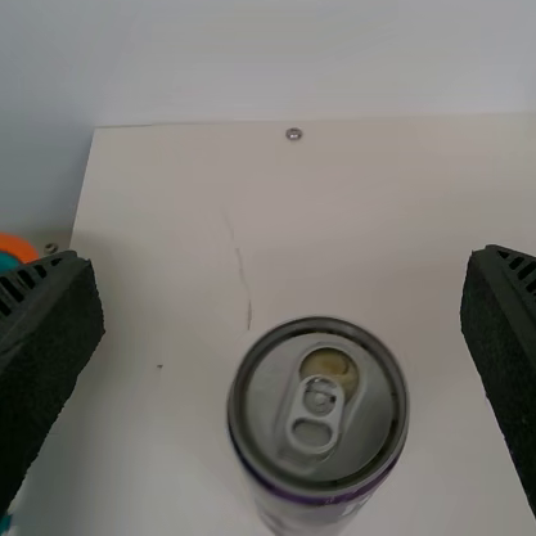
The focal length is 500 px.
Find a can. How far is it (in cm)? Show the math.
Location: (318, 400)
Opposite edges: (229, 426), (406, 426)
Apparent size = 406 - 229 = 177 px
Actual size ≈ 5.6 cm
Depth = focal length * actual size / apparent size = 500 * 5.6 / 177 = 15.8 cm
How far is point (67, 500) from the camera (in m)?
0.263
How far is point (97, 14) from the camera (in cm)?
34.8
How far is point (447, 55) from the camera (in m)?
0.406
